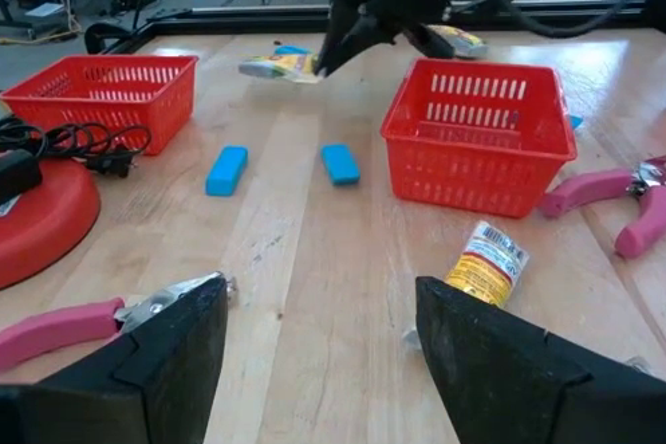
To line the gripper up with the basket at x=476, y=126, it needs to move 166 millimetres right.
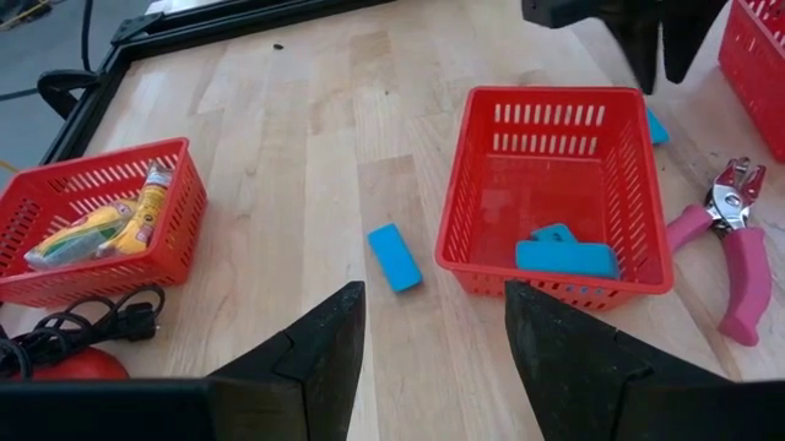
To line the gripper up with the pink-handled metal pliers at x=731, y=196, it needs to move 205 millimetres right.
